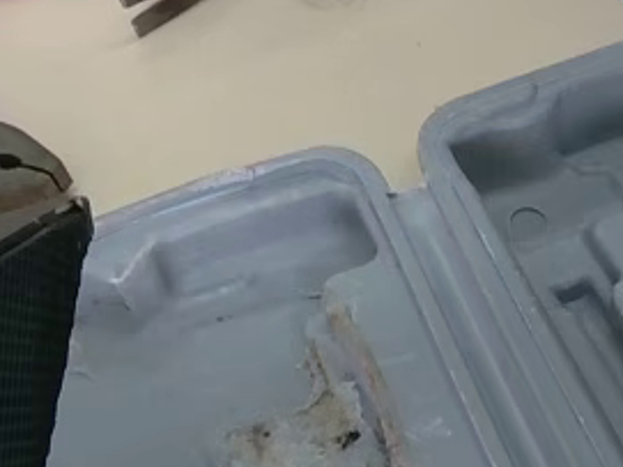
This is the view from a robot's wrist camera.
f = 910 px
| foreground pick, the spot at <228, 373> vs the spot at <77, 65> | The spot at <228, 373> |
| Distance (the spot at <382, 284>, the spot at <228, 373>) | 3.9 cm |
| distance the spot at <313, 364> to the spot at <77, 65> | 15.3 cm |
| the spot at <458, 120> → the spot at <148, 265> length | 7.2 cm |
